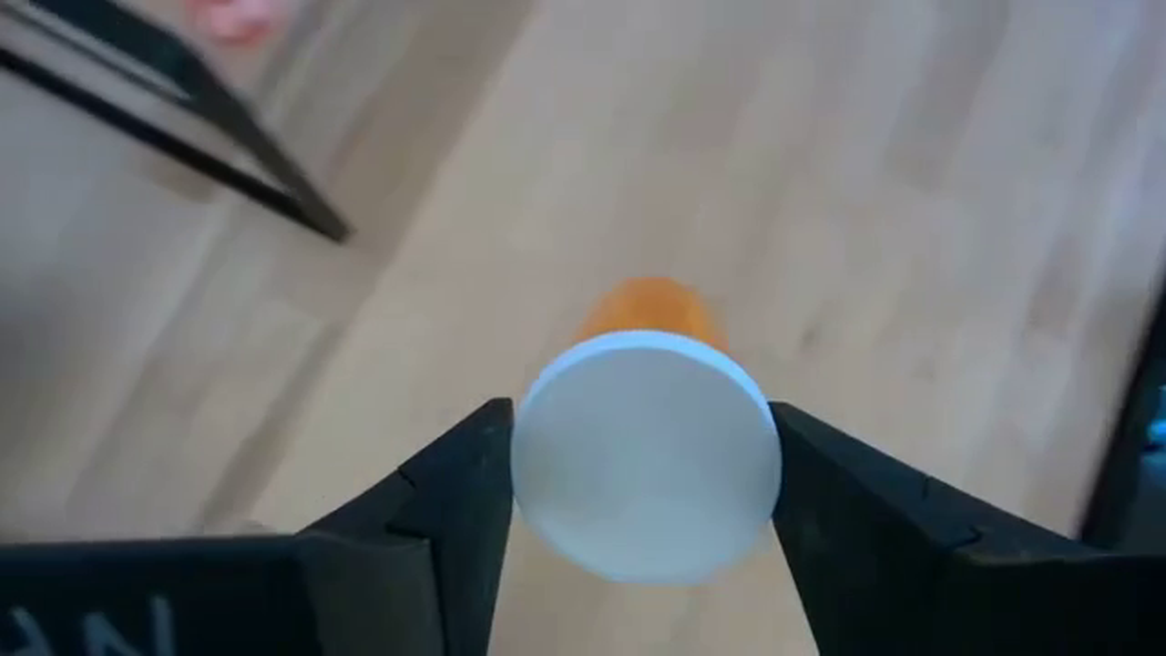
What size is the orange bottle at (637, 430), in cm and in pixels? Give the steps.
Actual span ≈ 4.5 cm
Opposite edges: (552, 360), (760, 532)
Apparent span = √((760 - 552)² + (532 - 360)²) = 270 px
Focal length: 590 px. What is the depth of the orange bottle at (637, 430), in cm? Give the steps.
Distance from the camera = focal length · actual span / apparent span = 590 · 4.5 / 270 = 9.8 cm
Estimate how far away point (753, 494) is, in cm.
9.6
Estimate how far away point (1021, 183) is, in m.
0.403
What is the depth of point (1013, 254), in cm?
39.8
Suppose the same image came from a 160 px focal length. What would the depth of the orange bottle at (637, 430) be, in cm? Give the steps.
Distance from the camera = focal length · actual span / apparent span = 160 · 4.5 / 270 = 2.7 cm
